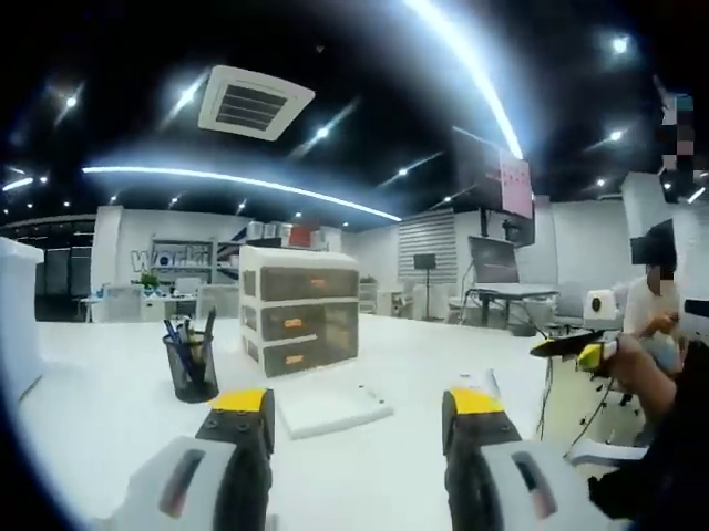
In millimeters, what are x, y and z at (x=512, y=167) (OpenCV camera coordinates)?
(783, -575, 910)

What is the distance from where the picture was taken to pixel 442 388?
343 mm

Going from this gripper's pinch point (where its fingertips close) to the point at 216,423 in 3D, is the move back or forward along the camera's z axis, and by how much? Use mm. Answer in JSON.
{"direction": "back", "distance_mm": 58}

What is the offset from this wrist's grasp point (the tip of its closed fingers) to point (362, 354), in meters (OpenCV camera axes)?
(0.010, 0.132, 0.424)

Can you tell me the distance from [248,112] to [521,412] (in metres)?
2.512

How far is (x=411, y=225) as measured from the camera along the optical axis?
18.304 ft

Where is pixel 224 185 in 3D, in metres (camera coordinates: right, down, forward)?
(-2.545, -1.775, 3.606)

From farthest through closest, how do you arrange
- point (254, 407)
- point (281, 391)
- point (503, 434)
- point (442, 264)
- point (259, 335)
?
point (442, 264)
point (259, 335)
point (281, 391)
point (254, 407)
point (503, 434)

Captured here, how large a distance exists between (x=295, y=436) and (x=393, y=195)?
4833 mm

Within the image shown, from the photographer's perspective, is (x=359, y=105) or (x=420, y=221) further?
(x=420, y=221)

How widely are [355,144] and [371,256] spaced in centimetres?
357.5

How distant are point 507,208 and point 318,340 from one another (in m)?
1.027

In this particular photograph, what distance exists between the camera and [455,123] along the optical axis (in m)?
2.209

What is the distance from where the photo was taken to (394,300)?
15.378 ft

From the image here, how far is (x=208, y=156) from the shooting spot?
257.4cm

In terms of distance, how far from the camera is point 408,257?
5.596 m

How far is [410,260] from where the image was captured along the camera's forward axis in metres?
5.567

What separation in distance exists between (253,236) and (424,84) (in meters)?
4.477

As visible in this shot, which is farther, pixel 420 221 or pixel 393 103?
pixel 420 221

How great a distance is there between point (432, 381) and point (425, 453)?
19.8 cm

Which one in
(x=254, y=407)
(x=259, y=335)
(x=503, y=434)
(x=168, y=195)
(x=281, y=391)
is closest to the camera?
(x=503, y=434)

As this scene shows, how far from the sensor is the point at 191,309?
2.849 m

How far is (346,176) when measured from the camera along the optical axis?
3.757 metres

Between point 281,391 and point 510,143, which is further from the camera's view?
point 510,143

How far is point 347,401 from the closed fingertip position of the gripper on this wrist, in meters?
0.205

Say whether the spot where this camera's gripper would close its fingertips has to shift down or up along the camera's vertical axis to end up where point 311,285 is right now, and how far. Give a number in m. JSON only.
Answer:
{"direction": "up", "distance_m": 0.038}

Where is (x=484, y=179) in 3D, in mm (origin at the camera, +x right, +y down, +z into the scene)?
(548, -438, 853)
